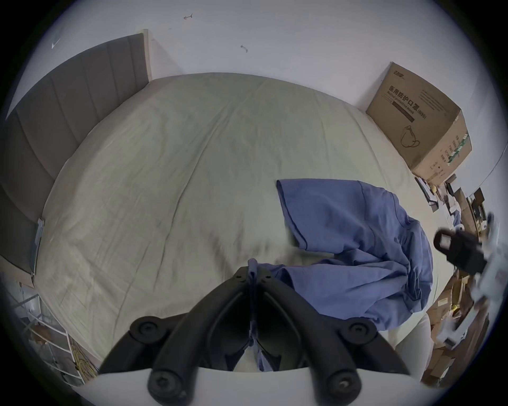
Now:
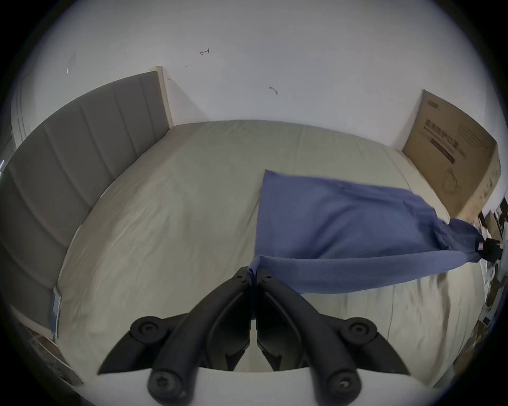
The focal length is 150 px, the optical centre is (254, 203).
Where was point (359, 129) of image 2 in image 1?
[321, 87]
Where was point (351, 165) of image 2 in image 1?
[301, 104]
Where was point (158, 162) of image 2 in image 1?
[140, 101]
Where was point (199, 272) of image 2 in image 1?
[167, 147]
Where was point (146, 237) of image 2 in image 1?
[130, 138]
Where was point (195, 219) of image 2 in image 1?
[168, 123]
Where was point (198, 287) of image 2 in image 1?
[165, 154]
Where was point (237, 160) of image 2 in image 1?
[204, 94]
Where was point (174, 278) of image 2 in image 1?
[148, 153]
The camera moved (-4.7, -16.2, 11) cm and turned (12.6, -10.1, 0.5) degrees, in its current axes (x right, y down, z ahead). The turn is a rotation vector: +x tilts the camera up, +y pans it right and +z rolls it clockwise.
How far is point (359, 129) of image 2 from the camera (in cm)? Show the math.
Same point in image 1: (321, 87)
Lens distortion: too large to triangulate
Depth by eye ≈ 65.3 cm
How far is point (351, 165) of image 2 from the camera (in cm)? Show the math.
Same point in image 1: (301, 104)
Lens distortion: too large to triangulate
Depth by eye ≈ 42.8 cm
